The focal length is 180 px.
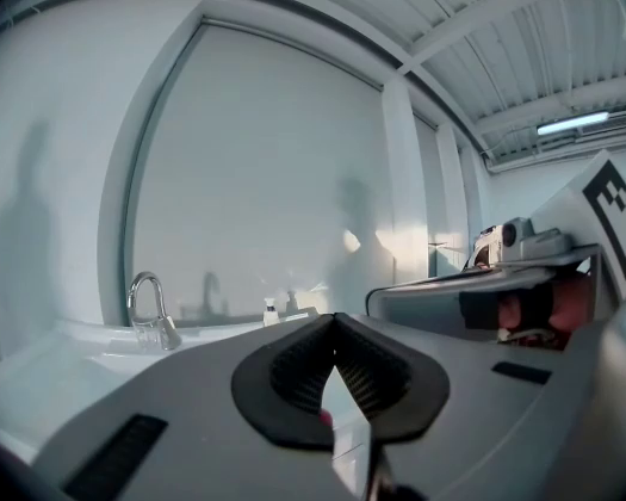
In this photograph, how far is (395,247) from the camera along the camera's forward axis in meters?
1.22

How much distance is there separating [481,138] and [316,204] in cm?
284.9

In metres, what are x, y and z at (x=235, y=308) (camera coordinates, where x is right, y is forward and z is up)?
(-0.338, 0.756, -0.255)

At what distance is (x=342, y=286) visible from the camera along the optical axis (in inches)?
39.74

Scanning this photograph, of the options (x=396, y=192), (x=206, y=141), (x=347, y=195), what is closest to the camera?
(x=206, y=141)

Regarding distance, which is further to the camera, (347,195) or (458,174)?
(458,174)

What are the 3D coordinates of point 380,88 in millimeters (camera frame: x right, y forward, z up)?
(579, 1161, 1437)

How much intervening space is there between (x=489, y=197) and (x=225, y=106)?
3.56 metres

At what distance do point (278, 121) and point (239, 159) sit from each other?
318 mm

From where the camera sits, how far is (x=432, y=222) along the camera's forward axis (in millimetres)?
1463

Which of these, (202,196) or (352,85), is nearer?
(202,196)

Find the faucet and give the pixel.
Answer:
[149,311]

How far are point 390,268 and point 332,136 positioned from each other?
3.174 ft

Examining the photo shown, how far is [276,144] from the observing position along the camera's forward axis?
81.9 centimetres

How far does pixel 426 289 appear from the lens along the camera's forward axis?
7.8cm

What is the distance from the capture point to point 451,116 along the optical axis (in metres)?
1.49

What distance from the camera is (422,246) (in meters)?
1.12

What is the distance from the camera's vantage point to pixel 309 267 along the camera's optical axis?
91.5 centimetres
